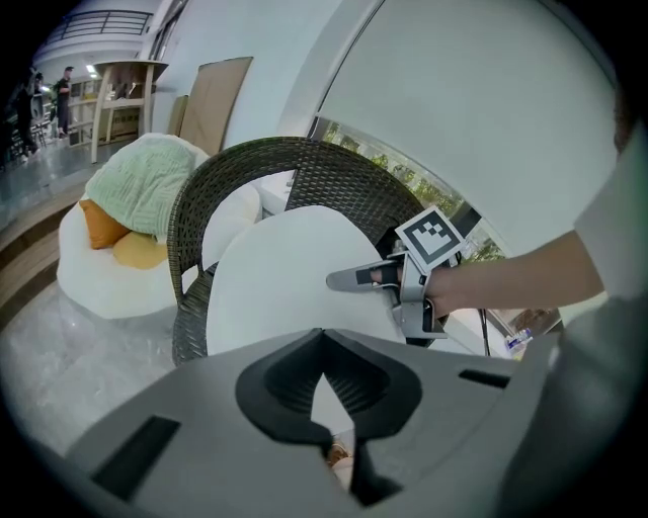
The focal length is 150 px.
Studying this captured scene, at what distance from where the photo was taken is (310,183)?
36.7 centimetres

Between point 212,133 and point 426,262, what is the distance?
1.125 m

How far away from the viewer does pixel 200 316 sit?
21.2cm

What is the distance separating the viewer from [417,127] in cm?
46.2

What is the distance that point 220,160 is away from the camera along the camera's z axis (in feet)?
0.734

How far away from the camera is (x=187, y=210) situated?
0.657 feet

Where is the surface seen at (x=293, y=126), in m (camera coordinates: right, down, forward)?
(-0.139, -0.598, 0.566)

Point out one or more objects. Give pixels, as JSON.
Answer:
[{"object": "cushion", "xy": [295, 283]}]

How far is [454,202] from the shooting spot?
25.56 inches

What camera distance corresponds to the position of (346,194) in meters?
0.386

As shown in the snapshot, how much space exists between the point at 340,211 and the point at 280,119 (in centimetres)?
50.1

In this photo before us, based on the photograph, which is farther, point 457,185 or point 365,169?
point 457,185

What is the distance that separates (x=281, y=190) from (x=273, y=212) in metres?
0.125

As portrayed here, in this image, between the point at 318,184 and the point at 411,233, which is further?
the point at 318,184

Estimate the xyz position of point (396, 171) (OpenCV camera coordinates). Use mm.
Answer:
(419, -496, 763)

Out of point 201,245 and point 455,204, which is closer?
point 201,245

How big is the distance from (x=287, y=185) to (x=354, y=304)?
0.788 m

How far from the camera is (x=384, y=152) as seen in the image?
2.377 feet
